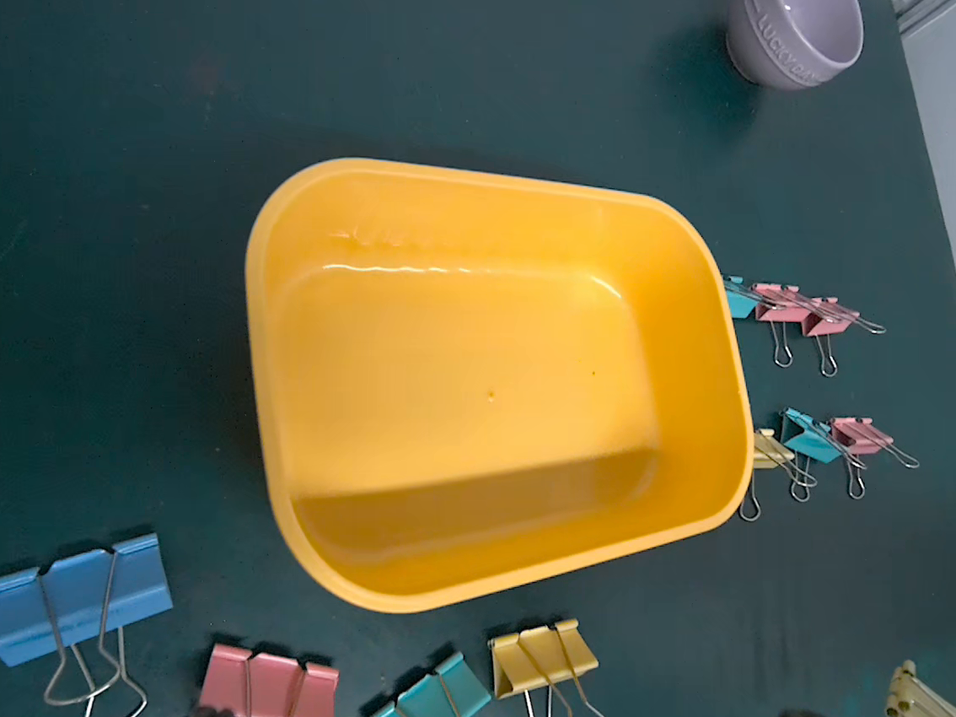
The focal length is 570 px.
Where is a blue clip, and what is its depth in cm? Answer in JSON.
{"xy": [72, 580], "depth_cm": 20.2}
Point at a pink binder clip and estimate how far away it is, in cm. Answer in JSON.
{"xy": [275, 693], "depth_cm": 22.5}
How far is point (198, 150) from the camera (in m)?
0.25
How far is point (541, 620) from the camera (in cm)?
29.6
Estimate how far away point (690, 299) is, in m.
0.32
